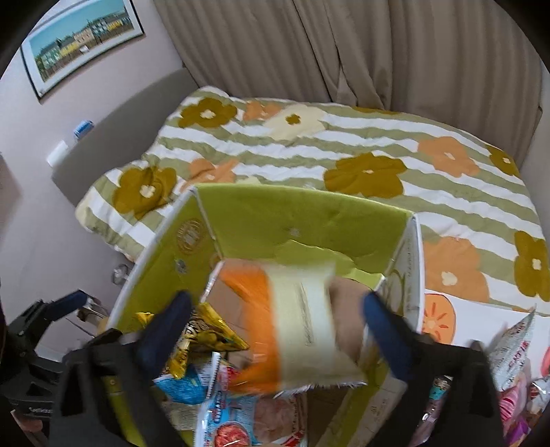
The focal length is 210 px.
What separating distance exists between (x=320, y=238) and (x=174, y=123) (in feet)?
3.070

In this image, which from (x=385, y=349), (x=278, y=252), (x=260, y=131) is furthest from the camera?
(x=260, y=131)

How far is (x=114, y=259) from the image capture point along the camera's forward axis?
84.1 cm

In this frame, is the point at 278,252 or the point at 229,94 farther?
the point at 229,94

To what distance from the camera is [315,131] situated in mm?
721

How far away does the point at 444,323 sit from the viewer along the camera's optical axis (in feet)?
0.567

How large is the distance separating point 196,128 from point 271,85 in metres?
0.517

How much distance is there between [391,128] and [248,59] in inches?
31.93

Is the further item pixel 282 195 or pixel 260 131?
pixel 260 131

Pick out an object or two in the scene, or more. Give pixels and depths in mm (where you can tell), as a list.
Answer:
- gold snack bag (203, 334)
- flowered striped quilt (378, 155): 580 mm
- green cardboard box (303, 220): 202 mm
- pale blue-and-red packet (230, 413)
- orange-and-cream snack bag (296, 323)

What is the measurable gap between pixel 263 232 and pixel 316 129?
2.162 ft

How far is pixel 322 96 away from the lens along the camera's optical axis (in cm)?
90.0

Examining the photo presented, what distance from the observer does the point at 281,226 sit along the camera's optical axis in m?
0.217

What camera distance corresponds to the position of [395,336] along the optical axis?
75 millimetres

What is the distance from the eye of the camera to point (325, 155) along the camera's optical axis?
634 millimetres

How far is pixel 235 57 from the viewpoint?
81.8cm

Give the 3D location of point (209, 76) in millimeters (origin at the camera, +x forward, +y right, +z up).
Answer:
(933, -380, 925)

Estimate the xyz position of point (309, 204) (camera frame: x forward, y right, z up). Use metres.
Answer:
(0.185, 0.031, 0.027)
